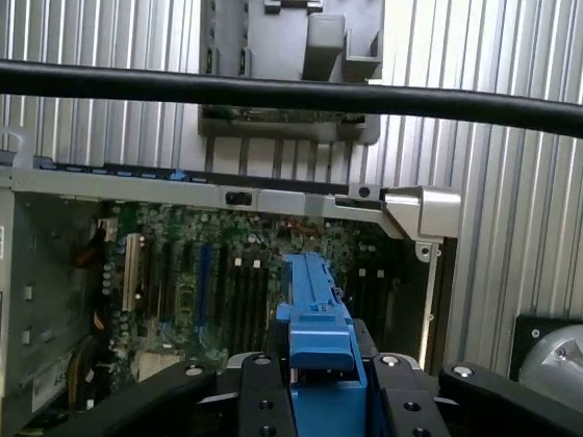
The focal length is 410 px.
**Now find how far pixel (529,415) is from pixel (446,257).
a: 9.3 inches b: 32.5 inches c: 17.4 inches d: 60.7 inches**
a

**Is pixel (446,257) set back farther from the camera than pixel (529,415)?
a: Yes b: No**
a

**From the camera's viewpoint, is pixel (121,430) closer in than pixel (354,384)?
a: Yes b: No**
a

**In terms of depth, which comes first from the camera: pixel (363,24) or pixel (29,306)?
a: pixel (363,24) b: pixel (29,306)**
b

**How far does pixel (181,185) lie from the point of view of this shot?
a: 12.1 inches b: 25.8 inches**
a

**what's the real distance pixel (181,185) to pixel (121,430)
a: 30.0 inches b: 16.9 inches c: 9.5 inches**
c

